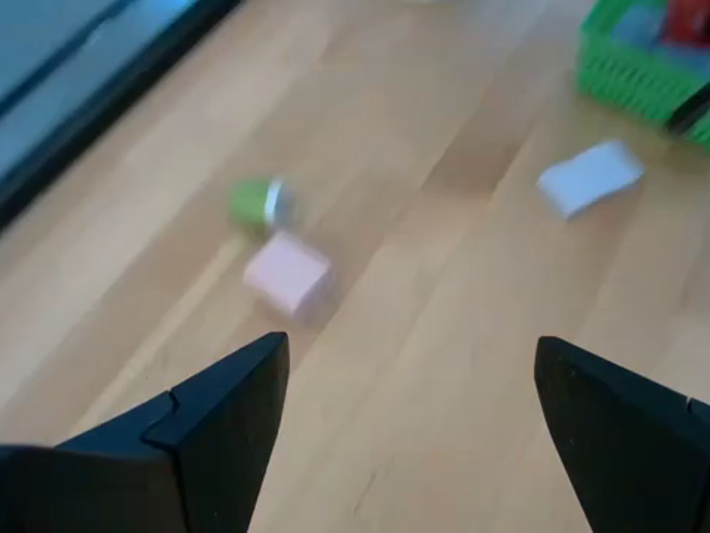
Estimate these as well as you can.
I'm wondering how far the green tray at 645,86 is from the pink block at 287,268. Answer in cm.
=> 28.5
How wide is the pink block at 287,268 from the gripper's point of view in cm?
=> 5.0
